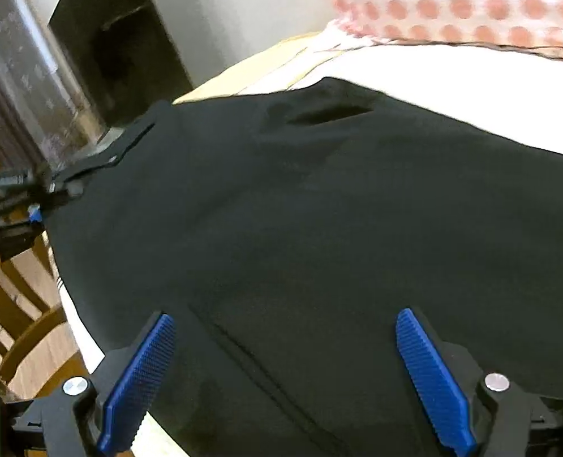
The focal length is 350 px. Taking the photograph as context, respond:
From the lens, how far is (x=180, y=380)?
0.144m

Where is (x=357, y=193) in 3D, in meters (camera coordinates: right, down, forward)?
(0.041, -0.019, 0.186)

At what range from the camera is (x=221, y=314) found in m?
0.162

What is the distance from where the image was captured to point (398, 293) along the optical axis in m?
0.136

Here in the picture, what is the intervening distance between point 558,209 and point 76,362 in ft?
2.646

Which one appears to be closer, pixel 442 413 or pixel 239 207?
pixel 442 413

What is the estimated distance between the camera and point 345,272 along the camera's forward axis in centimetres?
15.4

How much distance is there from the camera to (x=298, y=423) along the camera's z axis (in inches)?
4.39

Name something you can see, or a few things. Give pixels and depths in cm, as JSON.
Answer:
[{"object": "dark screen", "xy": [112, 24], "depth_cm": 84.7}, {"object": "pants", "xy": [400, 238], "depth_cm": 15.7}]

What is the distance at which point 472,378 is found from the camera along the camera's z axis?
7.3cm

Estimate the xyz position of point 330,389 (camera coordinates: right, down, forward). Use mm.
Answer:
(18, 59, 117)

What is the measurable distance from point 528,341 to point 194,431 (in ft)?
0.440

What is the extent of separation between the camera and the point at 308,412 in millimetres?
114

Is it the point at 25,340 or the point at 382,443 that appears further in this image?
the point at 25,340

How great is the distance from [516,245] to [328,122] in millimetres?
163

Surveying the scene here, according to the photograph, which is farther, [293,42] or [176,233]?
[293,42]

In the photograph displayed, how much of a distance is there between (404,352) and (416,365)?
0.037ft

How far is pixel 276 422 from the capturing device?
0.115 meters
